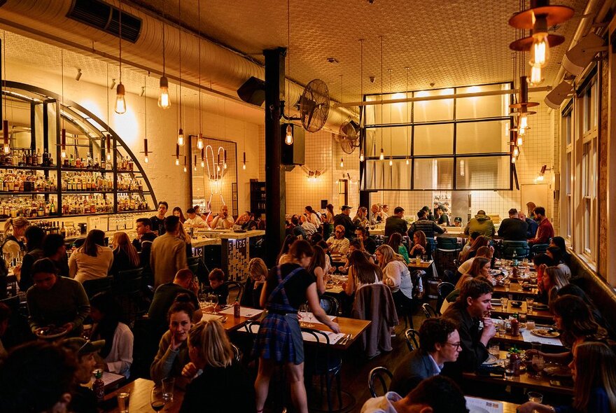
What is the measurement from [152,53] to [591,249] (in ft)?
22.5

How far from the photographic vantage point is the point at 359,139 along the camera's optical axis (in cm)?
1222

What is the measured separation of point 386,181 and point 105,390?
963cm

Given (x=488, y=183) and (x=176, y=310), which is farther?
(x=488, y=183)

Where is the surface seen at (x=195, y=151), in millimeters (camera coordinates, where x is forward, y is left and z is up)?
(13711, 3267, 1598)

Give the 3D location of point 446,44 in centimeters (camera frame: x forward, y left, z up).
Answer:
(779, -230, 268)

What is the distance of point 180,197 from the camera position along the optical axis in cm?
1336

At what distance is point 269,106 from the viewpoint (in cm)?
789

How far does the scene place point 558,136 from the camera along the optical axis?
11.5m

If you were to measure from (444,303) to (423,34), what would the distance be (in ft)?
14.7

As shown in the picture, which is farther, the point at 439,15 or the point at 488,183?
the point at 488,183

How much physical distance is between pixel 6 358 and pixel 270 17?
5.82 m

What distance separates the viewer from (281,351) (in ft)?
12.0

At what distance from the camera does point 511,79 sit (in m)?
10.6

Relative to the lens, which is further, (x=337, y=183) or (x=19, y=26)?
(x=337, y=183)

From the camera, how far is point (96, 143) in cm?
1080

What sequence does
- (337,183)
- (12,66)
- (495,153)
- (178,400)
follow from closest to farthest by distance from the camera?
(178,400) < (12,66) < (495,153) < (337,183)

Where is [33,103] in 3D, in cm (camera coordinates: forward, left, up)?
(938, 545, 204)

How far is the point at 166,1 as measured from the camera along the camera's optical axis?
602 cm

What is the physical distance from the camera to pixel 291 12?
6320 millimetres

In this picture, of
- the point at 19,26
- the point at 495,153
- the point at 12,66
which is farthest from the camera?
the point at 495,153

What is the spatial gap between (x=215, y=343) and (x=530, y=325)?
3.02 m

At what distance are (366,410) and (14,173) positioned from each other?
856 centimetres
